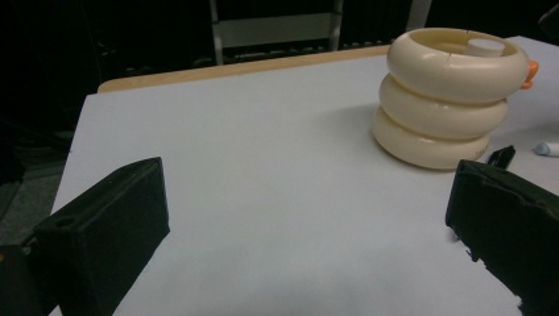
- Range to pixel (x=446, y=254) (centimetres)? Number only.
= 18.8
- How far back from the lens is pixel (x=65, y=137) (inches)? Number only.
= 49.9
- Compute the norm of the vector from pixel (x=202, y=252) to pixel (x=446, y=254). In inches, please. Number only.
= 6.4
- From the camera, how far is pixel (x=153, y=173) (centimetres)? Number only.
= 8.0
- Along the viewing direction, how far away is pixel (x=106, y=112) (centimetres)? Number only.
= 33.1
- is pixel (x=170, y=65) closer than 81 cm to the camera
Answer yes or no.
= no
